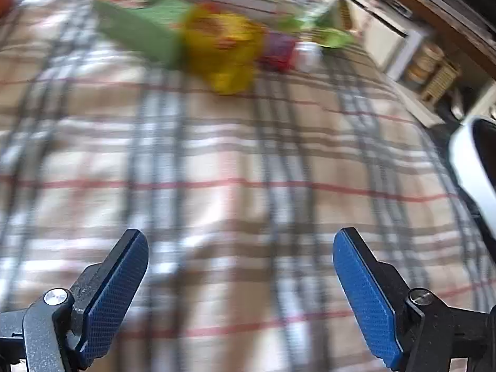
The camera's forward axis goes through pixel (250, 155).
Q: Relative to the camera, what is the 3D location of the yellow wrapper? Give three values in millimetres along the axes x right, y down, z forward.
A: (-10, -67, 202)
